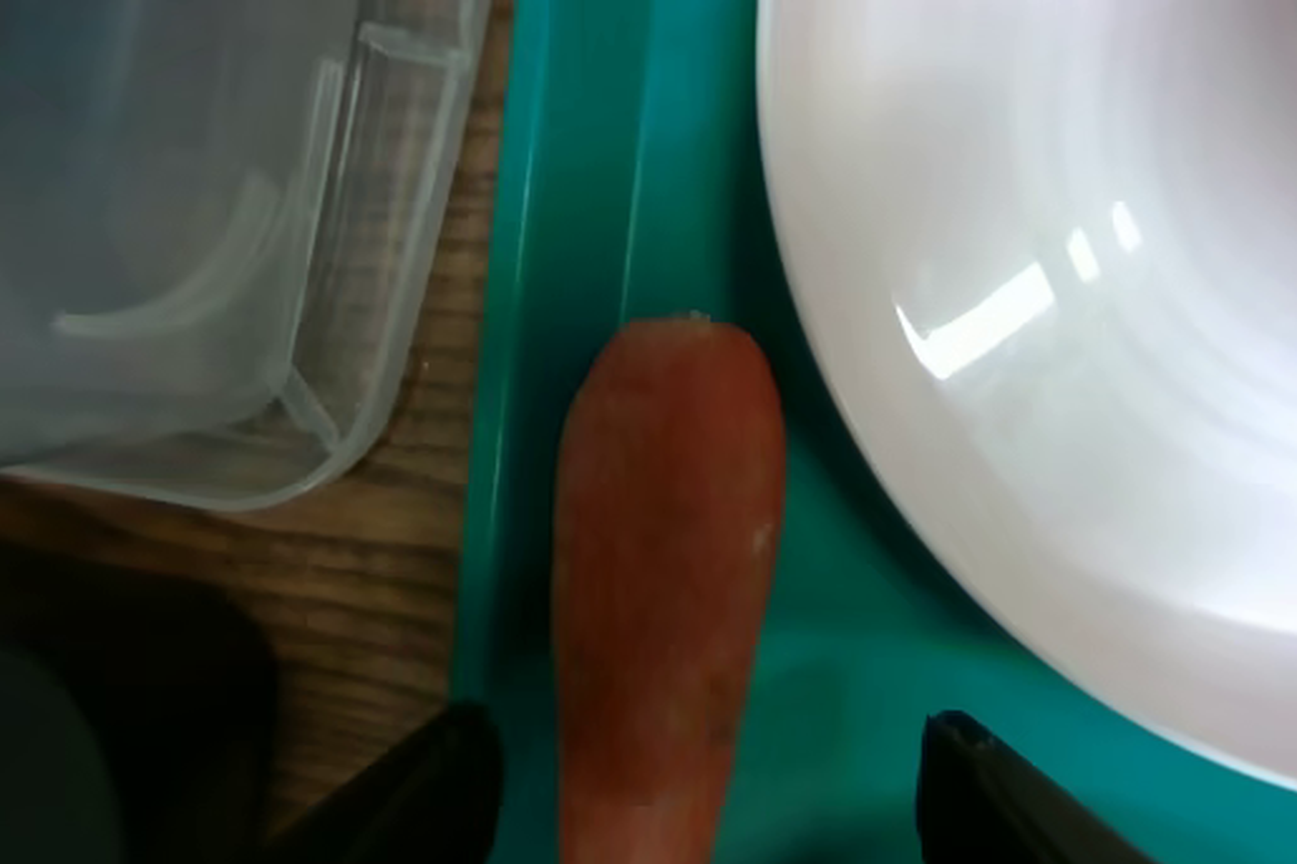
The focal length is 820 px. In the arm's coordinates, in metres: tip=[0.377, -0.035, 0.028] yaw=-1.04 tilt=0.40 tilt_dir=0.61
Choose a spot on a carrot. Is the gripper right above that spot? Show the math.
Carrot: pixel (668, 507)
Where the gripper would land: (707, 719)
Offset right in the image ~ -0.004 m
Offset up in the image ~ 0.028 m
Image right, in the arm's axes = (cos(yaw), sin(yaw)) = (cos(-1.04), sin(-1.04)) = (0.506, -0.862)
Image up, in the arm's axes = (-sin(yaw), cos(yaw)) = (0.862, 0.506)
Move = offset right * image right + offset up * image up = -0.004 * (0.506, -0.862) + 0.028 * (0.862, 0.506) = (0.022, 0.018) m
Goal = tip + move = (0.377, -0.035) + (0.022, 0.018) = (0.399, -0.017) m
Distance to move = sqrt(0.022**2 + 0.018**2) = 0.028 m
Lined up (within 0.02 m)? 0.028 >= 0.02, so no
